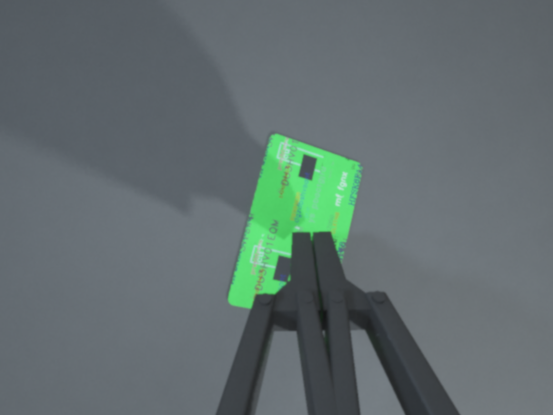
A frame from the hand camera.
<question>Determine whether the card at column 290, row 205 is located at a distance greater than 20 in from the camera.</question>
<answer>No</answer>
<question>In terms of depth, which comes first from the camera: pixel column 316, row 138 or pixel column 488, row 270?</question>
<answer>Pixel column 316, row 138</answer>
<question>Which one is deeper in the image, pixel column 536, row 129 or pixel column 378, row 154?</question>
<answer>Pixel column 536, row 129</answer>
<question>How much distance separates the camera from pixel column 518, row 47?</question>
<answer>8.0 in</answer>
<question>Is it pixel column 544, row 389 or pixel column 256, row 324 that's farther from the camera?</question>
<answer>Pixel column 544, row 389</answer>
